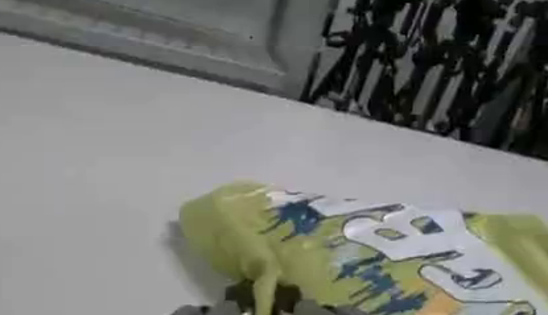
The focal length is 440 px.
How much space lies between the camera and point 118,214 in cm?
25.9

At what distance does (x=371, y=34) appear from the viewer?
4.021 ft

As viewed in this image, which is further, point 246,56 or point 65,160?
point 246,56

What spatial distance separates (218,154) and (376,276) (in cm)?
18.9

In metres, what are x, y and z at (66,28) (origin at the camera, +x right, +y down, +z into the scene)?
(-0.462, -0.288, 0.950)

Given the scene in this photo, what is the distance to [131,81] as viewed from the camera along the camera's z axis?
0.508m

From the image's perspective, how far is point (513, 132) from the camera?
4.481ft

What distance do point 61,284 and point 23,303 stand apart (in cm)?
2.0

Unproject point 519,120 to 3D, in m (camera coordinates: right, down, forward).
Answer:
(0.728, -0.107, 1.375)

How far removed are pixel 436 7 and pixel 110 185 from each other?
3.844ft

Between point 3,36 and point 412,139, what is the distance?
1.823 feet

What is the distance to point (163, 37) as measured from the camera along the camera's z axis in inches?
42.98

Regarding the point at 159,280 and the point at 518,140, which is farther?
the point at 518,140

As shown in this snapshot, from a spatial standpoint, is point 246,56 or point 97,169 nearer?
point 97,169

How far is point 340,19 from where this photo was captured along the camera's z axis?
1.532 meters

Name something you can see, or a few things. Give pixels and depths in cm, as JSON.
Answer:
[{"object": "shirt", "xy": [432, 284], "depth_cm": 25.1}]

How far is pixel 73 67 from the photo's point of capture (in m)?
0.487

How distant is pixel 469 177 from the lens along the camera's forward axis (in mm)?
548
